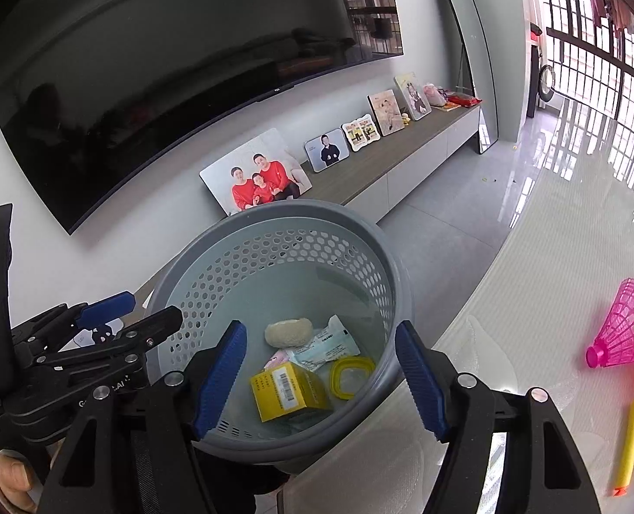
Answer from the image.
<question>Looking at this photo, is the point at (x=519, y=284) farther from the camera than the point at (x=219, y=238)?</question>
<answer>nope</answer>
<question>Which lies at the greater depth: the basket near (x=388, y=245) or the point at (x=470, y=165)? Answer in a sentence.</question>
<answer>The point at (x=470, y=165) is deeper.</answer>
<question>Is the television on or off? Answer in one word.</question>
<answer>Off</answer>
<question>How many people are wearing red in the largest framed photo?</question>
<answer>Three people</answer>
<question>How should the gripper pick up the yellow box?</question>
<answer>Grip it gently by two opposite sides so the box isn't crushed.</answer>
